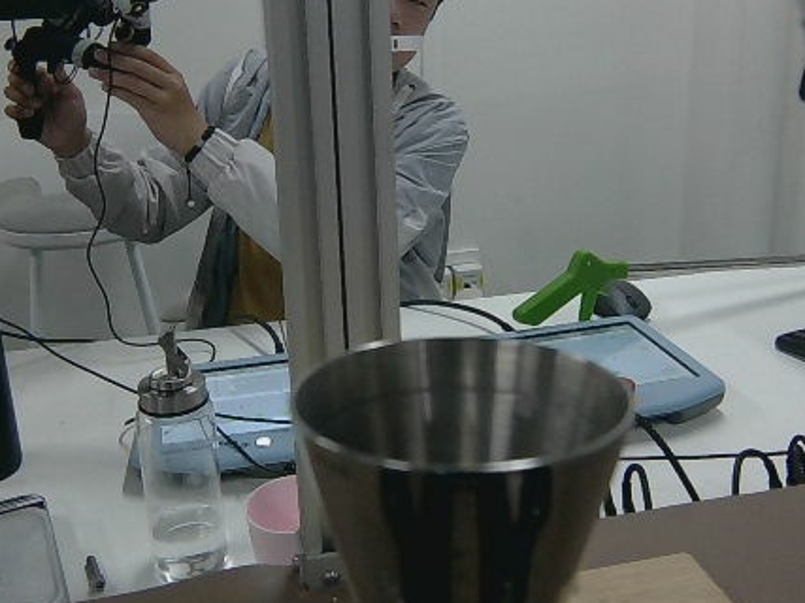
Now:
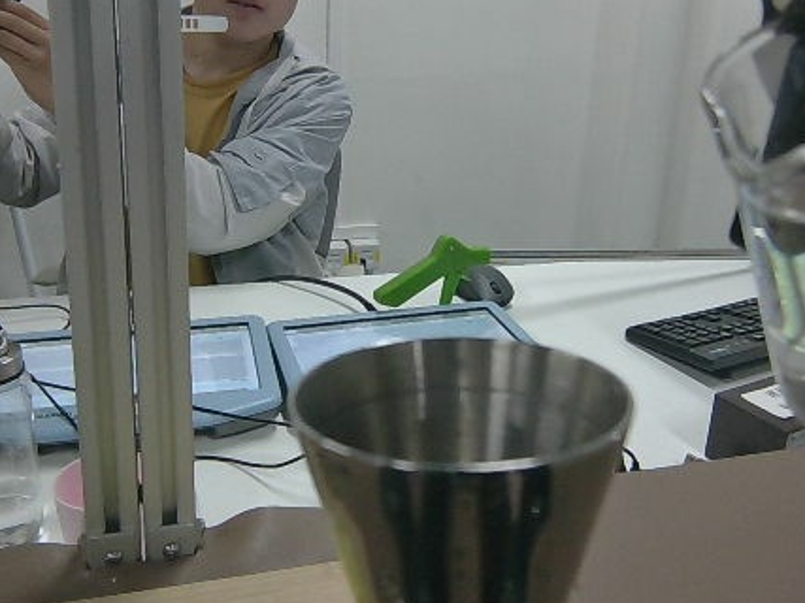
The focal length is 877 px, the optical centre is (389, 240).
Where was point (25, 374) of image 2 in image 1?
[209, 402]
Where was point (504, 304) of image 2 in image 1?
[643, 318]
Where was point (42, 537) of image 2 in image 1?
[230, 564]
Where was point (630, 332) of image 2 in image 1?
[781, 340]
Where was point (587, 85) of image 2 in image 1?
[685, 96]
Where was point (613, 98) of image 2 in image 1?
[714, 107]
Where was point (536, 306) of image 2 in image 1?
[675, 318]
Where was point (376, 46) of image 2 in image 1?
[469, 71]
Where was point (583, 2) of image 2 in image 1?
[677, 12]
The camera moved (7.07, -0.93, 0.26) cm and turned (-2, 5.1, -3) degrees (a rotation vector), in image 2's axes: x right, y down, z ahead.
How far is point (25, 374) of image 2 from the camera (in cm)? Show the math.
Match in image 1: (209, 402)
Lens distortion: small
With the camera's turn undone = (209, 402) rotated by (2, -5.1, 3) degrees = (120, 362)
Shift in x = 120 − 25 = 95 px
Pixels from centre = 120 − 389 = -269 px
Depth = (focal length × move right − pixels from centre × move ahead) / shift = (877 × 7.07 − (-269) × 0.26) / 95 = (6200.39 − (-69.94)) / 95 = 6270.33 / 95 = 66.0 cm
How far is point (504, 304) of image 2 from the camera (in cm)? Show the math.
Match in image 1: (643, 318)
Lens distortion: small
With the camera's turn undone = (643, 318) rotated by (2, -5.1, 3) degrees = (556, 297)
Shift in x = 556 − 504 = 52 px
Pixels from centre = 556 − 389 = 167 px
Depth = (focal length × move right − pixels from centre × move ahead) / shift = (877 × 7.07 − 167 × 0.26) / 52 = (6200.39 − 43.42) / 52 = 6156.97 / 52 = 118.4 cm
